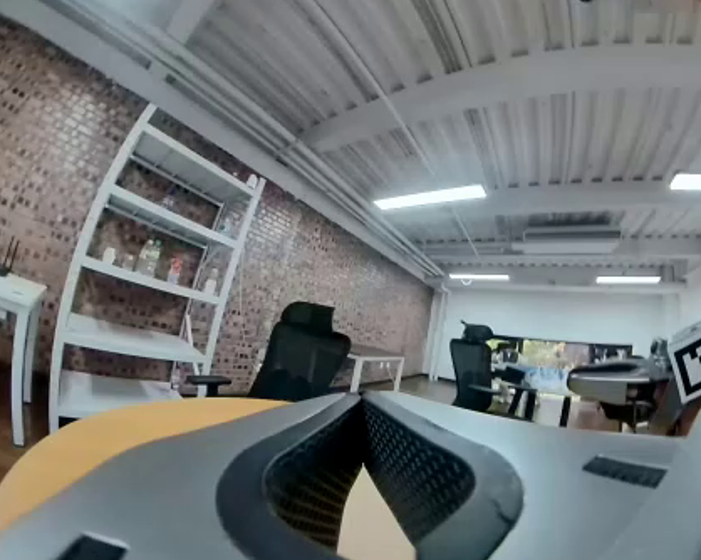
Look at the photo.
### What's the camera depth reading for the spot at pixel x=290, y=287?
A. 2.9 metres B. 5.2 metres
A. 2.9 metres

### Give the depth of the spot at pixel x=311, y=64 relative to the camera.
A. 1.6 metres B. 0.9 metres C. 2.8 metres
A. 1.6 metres

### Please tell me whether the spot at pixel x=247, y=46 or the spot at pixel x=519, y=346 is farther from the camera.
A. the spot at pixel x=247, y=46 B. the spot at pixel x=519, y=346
B. the spot at pixel x=519, y=346

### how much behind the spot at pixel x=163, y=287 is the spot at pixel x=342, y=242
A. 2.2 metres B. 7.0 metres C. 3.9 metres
A. 2.2 metres

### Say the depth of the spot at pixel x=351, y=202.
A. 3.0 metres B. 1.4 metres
A. 3.0 metres

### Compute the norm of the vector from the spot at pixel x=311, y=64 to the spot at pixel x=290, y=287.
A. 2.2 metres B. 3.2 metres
A. 2.2 metres

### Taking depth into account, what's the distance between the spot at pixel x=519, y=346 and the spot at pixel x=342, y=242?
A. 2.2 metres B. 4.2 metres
B. 4.2 metres

